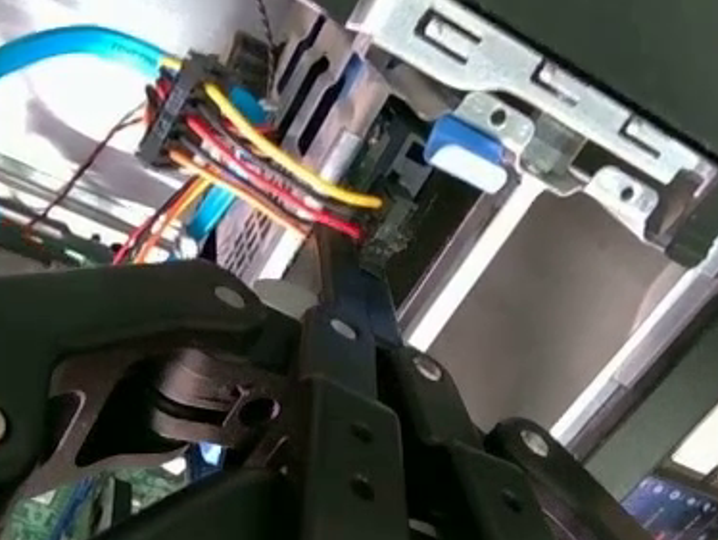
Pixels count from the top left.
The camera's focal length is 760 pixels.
- What's the depth of the surface at x=528, y=496 in this frame?
- 9.7 cm
- How far off is the surface at x=164, y=210 from whoever took this picture?
- 24.6 cm
- dist the surface at x=382, y=214 to the surface at x=461, y=383?
- 13.0 cm
- How much larger is the depth of the surface at x=517, y=364 than that of the surface at x=382, y=214?
- 8.9 cm
